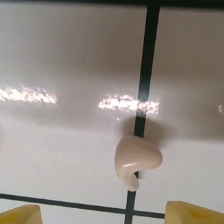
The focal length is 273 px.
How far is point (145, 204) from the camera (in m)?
0.134
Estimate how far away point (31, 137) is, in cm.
12.2
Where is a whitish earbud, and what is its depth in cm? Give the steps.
Location: (136, 156)
Endpoints: (118, 175), (151, 142)
Apparent span = sqrt((151 - 118)^2 + (175 - 142)^2) = 47 px
True span: about 2.0 cm
Depth = focal length * true span / apparent span = 273 * 2.0 / 47 = 11.6 cm
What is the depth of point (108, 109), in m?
0.108
